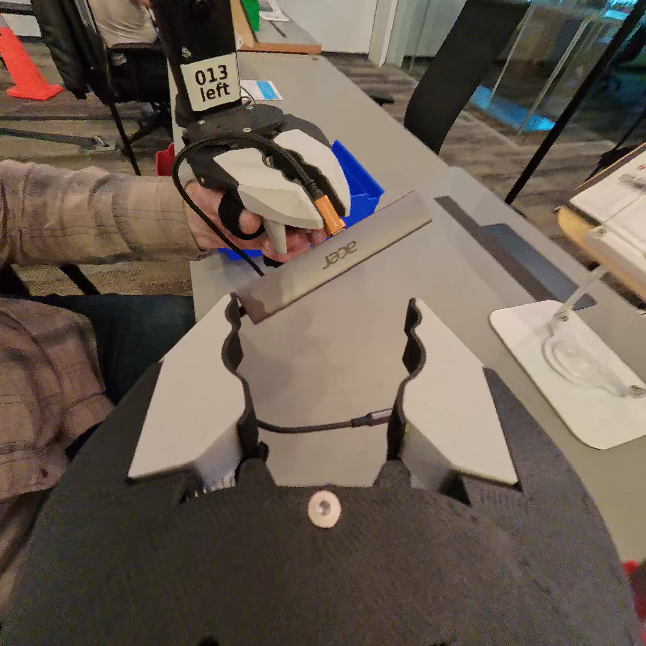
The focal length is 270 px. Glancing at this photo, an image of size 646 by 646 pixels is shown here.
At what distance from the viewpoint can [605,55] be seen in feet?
3.904

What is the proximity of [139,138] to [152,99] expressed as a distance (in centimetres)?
35.6

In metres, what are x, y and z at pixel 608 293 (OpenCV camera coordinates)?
(0.552, -0.058, 0.524)

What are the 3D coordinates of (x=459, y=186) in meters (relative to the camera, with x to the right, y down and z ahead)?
(0.366, -0.365, 0.725)

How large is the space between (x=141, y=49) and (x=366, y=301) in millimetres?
2088

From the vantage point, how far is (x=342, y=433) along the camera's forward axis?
32.8 centimetres

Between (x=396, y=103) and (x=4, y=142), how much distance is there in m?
3.617

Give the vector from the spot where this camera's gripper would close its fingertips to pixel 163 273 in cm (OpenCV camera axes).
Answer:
(-80.1, -23.5, 120.6)

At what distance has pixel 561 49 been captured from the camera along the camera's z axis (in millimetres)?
3376

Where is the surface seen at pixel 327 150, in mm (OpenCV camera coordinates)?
(3, -111, 174)

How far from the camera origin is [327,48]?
4034 millimetres

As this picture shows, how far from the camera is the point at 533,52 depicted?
11.651 feet

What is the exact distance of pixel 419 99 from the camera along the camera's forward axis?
122.5 centimetres

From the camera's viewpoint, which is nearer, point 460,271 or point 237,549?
point 237,549

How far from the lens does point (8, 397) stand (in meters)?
0.226

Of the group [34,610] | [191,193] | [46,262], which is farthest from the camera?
[46,262]

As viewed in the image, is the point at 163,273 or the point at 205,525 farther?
the point at 163,273

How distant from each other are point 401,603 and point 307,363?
0.342 metres

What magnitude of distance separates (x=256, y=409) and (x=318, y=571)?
312mm

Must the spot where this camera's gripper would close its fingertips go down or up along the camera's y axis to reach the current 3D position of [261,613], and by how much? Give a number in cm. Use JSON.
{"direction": "down", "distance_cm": 5.6}

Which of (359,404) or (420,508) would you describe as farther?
(359,404)

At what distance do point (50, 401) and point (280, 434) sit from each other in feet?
0.792

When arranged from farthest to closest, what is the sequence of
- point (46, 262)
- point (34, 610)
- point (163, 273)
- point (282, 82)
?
point (163, 273)
point (282, 82)
point (46, 262)
point (34, 610)

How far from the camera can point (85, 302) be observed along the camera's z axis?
0.408m

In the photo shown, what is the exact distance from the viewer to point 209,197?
20.1 cm

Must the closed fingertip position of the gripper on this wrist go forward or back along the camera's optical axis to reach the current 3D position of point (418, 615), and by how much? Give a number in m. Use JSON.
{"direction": "back", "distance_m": 0.114}

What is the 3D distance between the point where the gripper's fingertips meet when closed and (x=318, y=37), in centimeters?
552.5
